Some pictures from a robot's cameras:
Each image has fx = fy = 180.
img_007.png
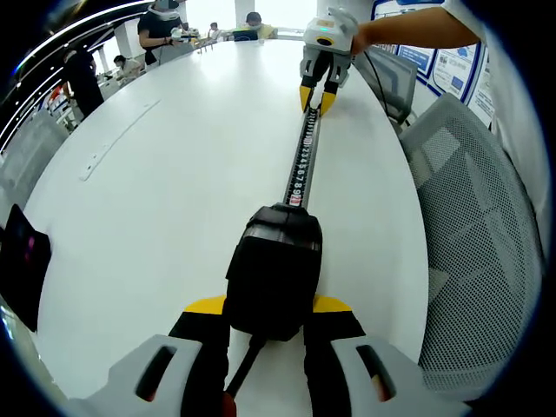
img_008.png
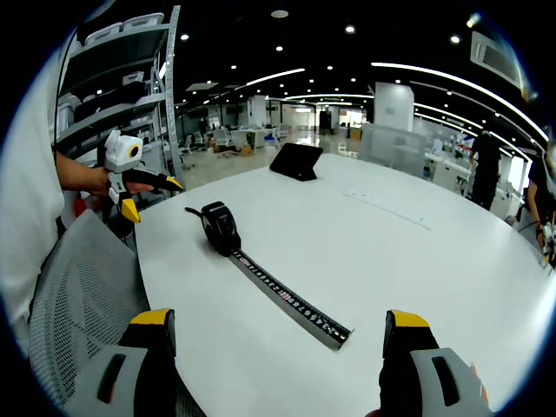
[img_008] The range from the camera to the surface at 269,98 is 498.4 centimeters.
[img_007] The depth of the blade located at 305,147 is 23.3 centimeters.
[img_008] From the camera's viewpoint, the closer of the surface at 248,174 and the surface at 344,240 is the surface at 344,240.
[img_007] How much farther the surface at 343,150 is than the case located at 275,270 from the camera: 17.7 centimeters.
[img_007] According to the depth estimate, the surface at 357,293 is 15.7 centimeters from the camera.
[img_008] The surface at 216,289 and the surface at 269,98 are 626.6 centimeters apart.
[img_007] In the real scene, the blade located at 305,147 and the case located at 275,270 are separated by 19.5 centimeters, point to point.
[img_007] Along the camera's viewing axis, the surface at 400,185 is 22.4 centimeters out.
